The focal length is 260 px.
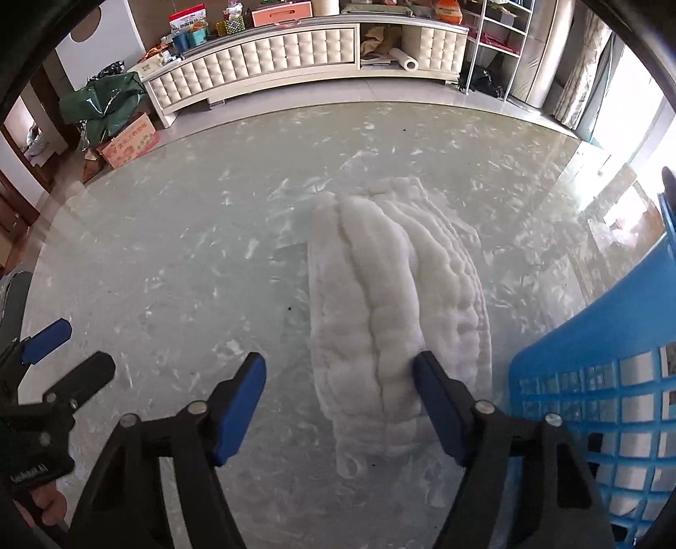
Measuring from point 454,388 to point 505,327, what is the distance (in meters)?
0.077

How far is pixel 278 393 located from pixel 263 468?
4.3cm

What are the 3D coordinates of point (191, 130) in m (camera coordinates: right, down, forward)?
(-0.717, -0.756, 0.924)

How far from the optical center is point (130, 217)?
183 millimetres

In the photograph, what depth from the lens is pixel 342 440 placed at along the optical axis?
0.112 meters

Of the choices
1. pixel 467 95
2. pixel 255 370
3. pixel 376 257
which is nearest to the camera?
pixel 255 370

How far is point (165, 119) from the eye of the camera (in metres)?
0.940

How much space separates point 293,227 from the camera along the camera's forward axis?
16.3 cm

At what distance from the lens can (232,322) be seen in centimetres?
14.0

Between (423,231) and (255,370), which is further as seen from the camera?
(423,231)

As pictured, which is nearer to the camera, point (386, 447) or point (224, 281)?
point (386, 447)

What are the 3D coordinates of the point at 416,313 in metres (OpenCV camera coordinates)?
(0.037, 0.012, 0.122)

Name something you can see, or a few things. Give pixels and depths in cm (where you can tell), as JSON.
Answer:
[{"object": "blue plastic basket", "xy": [600, 363]}, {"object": "marbled table", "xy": [169, 253], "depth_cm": 16.2}, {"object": "white fluffy folded cloth", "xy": [389, 304], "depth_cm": 12.3}]

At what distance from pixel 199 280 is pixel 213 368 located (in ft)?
0.193

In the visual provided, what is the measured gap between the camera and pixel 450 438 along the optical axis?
2.76 inches

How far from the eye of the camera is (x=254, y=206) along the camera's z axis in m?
0.173

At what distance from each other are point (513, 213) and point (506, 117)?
183 millimetres

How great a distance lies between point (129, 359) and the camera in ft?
0.431
